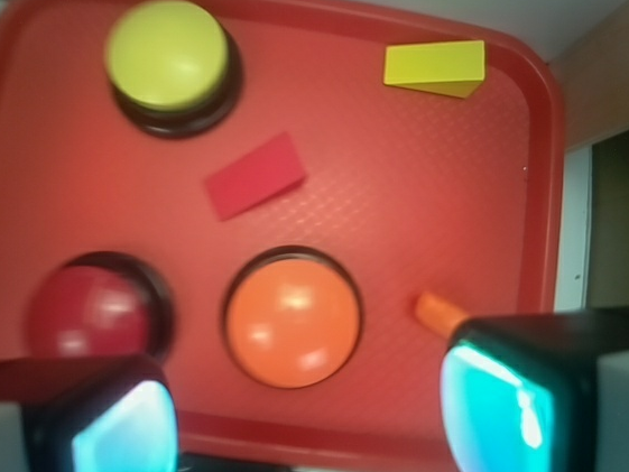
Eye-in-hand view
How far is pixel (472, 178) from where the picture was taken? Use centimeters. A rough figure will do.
About 26 cm.
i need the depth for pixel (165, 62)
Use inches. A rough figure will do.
About 8 in.
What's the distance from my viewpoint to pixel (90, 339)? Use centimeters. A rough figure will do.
About 19 cm.
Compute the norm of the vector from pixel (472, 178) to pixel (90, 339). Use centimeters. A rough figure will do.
About 26 cm.
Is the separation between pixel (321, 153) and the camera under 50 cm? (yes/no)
Yes.
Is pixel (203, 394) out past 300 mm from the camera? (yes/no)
No.
